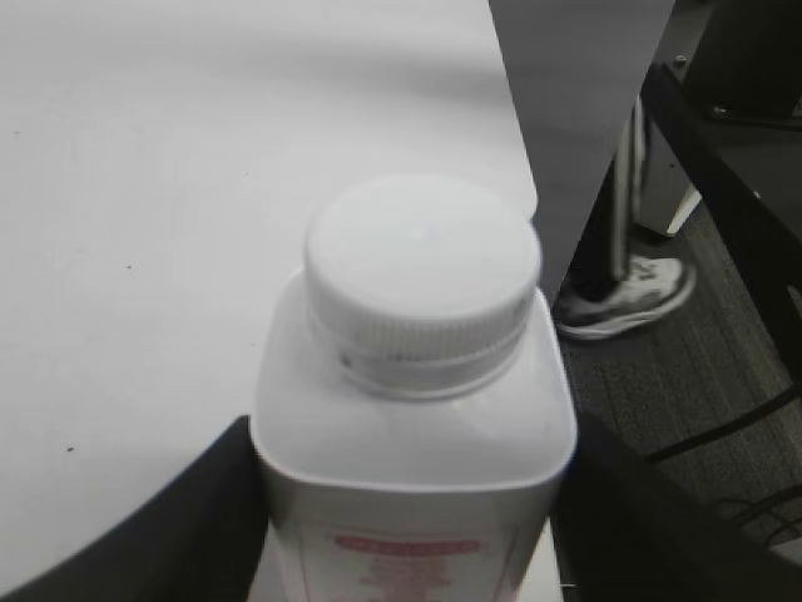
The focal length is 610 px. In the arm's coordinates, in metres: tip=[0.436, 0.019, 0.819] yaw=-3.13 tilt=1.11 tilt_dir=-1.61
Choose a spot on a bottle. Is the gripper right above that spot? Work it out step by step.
Bottle: pixel (415, 433)
Where the gripper would land: (415, 462)
Gap right in the picture ≈ -0.003 m
Gap up in the picture ≈ -0.006 m (as if seen from straight overhead; perspective puts the point's pixel above the landing spot)
Picture right, in the arm's axes = (cos(yaw), sin(yaw)) = (cos(-3.13), sin(-3.13)) = (-1.000, -0.012)
Picture up, in the arm's axes = (-sin(yaw), cos(yaw)) = (0.012, -1.000)
Move = gap right * picture right + gap up * picture up = -0.003 * (-1.000, -0.012) + (-0.006) * (0.012, -1.000) = (0.003, 0.006) m
Goal = tip + move = (0.436, 0.019) + (0.003, 0.006) = (0.439, 0.025) m
Distance to move = sqrt(0.003^2 + 0.006^2) = 0.007 m
Lined up (within 0.02 m)? 0.007 < 0.02, so yes
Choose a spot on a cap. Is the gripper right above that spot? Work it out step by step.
Cap: pixel (422, 270)
Where the gripper would land: (415, 462)
Gap right in the picture ≈ -0.004 m
Gap up in the picture ≈ 0.009 m
Picture right, in the arm's axes = (cos(yaw), sin(yaw)) = (cos(-3.13), sin(-3.13)) = (-1.000, -0.012)
Picture up, in the arm's axes = (-sin(yaw), cos(yaw)) = (0.012, -1.000)
Move = gap right * picture right + gap up * picture up = -0.004 * (-1.000, -0.012) + 0.009 * (0.012, -1.000) = (0.004, -0.009) m
Goal = tip + move = (0.436, 0.019) + (0.004, -0.009) = (0.440, 0.010) m
Distance to move = sqrt(0.004^2 + (-0.009)^2) = 0.010 m
Lined up (within 0.02 m)? 0.010 < 0.02, so yes
